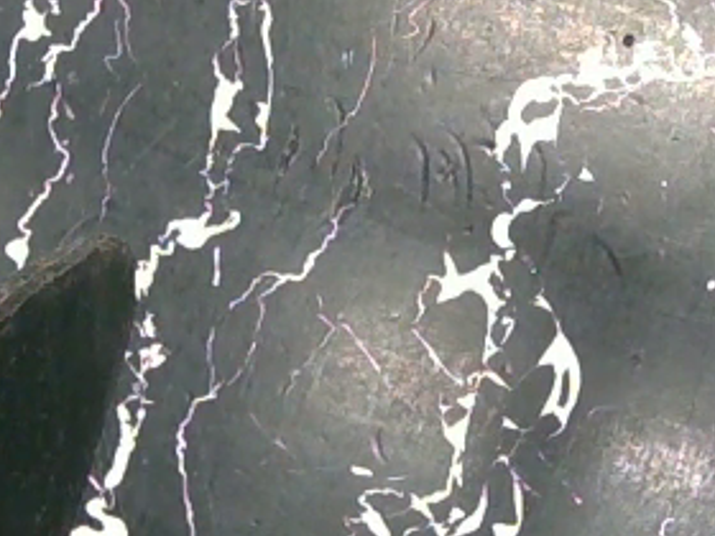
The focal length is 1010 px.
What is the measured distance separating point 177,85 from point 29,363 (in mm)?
197

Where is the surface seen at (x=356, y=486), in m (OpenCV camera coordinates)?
(0.001, 0.064, 0.308)

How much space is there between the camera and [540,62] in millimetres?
281

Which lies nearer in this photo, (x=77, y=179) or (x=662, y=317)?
(x=662, y=317)

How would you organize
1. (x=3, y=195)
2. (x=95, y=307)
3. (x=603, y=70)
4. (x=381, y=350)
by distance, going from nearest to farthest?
1. (x=95, y=307)
2. (x=603, y=70)
3. (x=381, y=350)
4. (x=3, y=195)

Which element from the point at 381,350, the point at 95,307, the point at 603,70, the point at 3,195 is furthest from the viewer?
the point at 3,195

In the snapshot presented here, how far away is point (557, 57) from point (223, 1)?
0.10 metres

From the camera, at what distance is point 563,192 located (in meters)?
0.28

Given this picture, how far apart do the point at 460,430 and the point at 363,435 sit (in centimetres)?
2.9

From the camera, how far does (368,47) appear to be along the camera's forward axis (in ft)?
0.96

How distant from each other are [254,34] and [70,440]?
18.8 centimetres

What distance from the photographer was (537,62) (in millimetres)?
281

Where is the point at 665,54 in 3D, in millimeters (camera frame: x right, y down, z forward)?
(87, -60, 272)

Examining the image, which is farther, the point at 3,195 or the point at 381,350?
the point at 3,195

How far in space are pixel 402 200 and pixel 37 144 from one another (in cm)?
11.5

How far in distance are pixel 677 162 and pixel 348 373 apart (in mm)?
114

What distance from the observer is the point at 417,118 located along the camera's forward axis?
0.954 feet

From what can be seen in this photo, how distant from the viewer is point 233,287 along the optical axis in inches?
12.19

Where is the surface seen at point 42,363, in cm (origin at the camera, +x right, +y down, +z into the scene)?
(-3.7, 1.1, 12.5)

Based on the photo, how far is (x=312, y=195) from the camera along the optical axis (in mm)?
301

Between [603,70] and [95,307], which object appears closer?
[95,307]

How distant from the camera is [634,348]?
285 mm

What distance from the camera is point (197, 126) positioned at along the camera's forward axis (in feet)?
1.00
